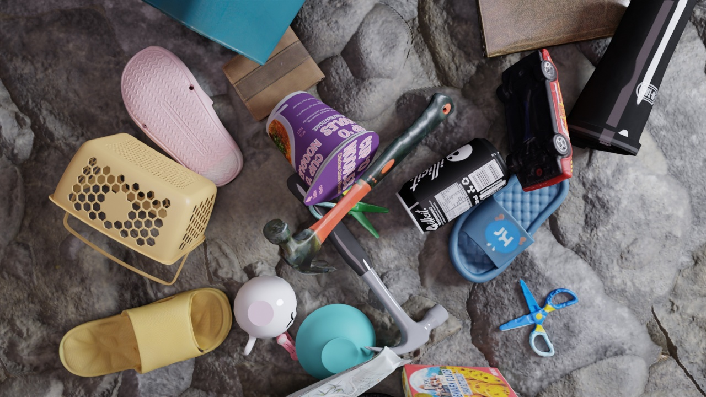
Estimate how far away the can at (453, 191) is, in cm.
71.5
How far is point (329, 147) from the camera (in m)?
0.636
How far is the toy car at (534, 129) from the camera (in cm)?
69.1
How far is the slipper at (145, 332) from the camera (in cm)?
73.9
